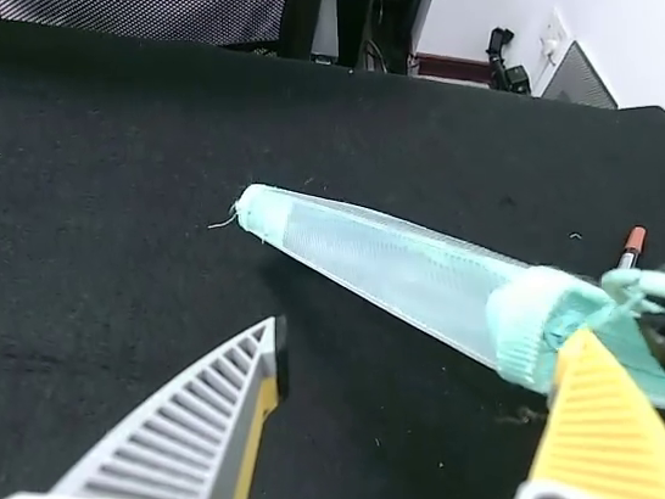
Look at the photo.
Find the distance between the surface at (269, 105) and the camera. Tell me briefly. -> Maybe 412 mm.
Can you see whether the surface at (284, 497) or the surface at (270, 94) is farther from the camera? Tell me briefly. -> The surface at (270, 94) sits farther back.
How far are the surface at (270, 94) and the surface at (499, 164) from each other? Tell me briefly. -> Somewhere around 180 mm.
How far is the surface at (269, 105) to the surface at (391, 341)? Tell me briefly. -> Straight line: 210 mm.
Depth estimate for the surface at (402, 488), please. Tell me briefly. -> I'd say 253 mm.
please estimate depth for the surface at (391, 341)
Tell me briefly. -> About 298 mm.
